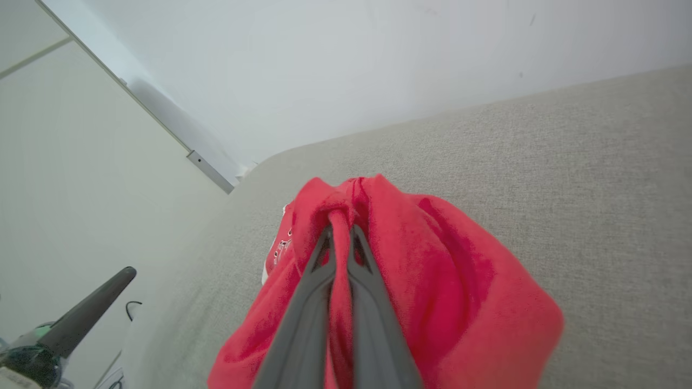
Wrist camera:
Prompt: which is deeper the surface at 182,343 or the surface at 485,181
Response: surface at 182,343

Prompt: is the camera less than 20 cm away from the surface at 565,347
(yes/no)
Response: Yes.

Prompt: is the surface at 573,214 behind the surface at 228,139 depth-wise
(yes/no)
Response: No.

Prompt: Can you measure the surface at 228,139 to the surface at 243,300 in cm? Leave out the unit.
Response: 83.7

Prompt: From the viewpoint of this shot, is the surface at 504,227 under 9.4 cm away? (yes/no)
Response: No.

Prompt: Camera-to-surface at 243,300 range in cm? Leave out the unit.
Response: 29.2

